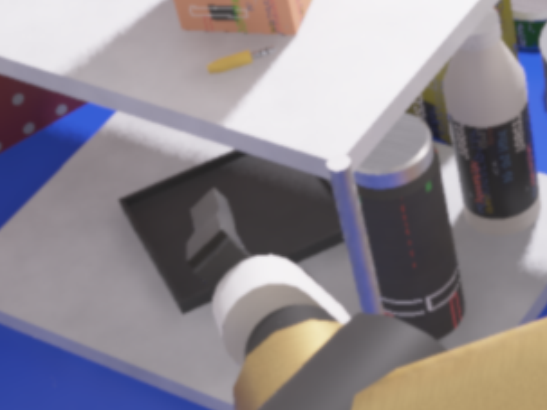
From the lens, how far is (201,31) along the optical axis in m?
1.03

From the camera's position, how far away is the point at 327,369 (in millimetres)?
706

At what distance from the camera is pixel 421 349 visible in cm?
70.2

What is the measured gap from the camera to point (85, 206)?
133.6 cm

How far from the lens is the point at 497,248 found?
4.023ft

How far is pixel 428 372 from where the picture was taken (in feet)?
2.19

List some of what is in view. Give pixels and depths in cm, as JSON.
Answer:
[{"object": "tray", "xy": [259, 205], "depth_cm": 129.8}, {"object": "jar", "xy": [410, 230], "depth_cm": 110.2}]
